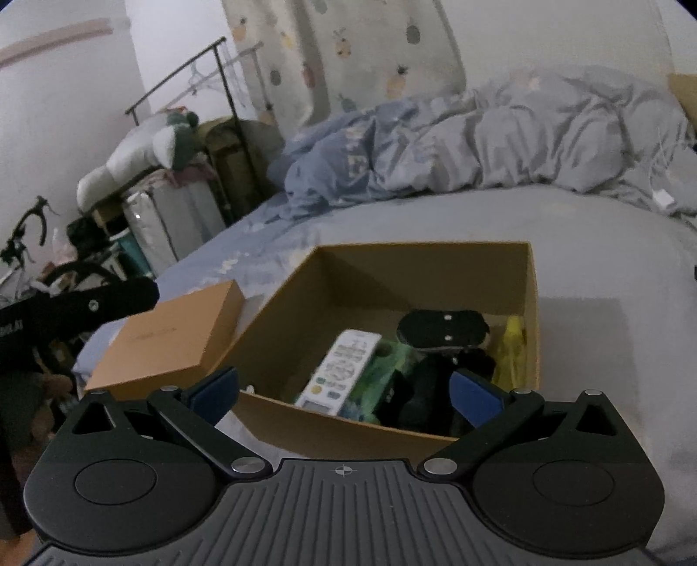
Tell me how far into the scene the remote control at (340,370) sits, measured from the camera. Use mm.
323 mm
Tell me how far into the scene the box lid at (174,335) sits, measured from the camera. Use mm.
514 mm
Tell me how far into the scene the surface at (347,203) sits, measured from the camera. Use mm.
1004 mm
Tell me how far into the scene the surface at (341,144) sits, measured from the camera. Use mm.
1025 mm
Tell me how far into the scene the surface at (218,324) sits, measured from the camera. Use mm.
517 mm
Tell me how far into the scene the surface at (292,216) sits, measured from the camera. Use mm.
1037 mm
